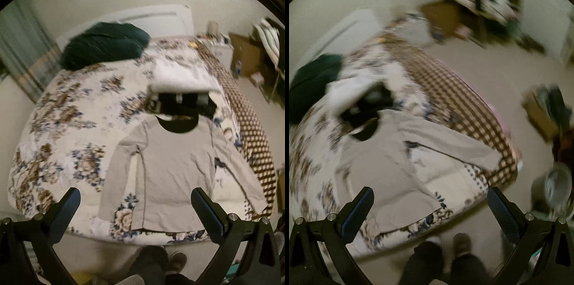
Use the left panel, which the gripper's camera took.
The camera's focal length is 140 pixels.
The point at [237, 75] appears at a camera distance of 131.8 centimetres.
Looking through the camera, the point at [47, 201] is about 51.7 centimetres away.
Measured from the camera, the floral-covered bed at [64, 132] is 71.1 centimetres away.
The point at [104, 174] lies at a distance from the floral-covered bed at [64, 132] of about 40.6 centimetres.
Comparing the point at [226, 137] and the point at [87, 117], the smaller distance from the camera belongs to the point at [226, 137].
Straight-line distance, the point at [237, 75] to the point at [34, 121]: 236.0 centimetres.
